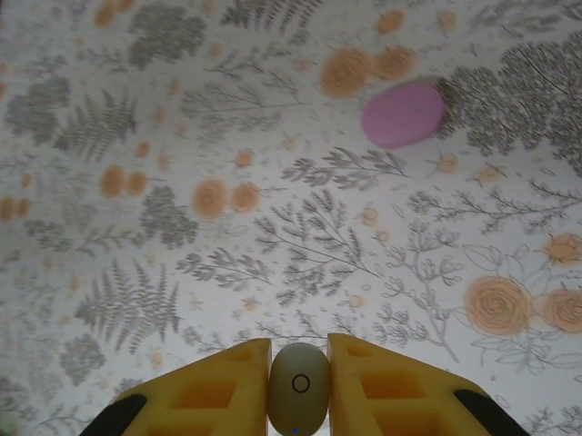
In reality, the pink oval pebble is fifty-nine millimetres wide.
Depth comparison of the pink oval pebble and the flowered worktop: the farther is the flowered worktop.
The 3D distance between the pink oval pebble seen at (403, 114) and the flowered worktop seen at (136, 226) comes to two hundred ninety-seven millimetres.
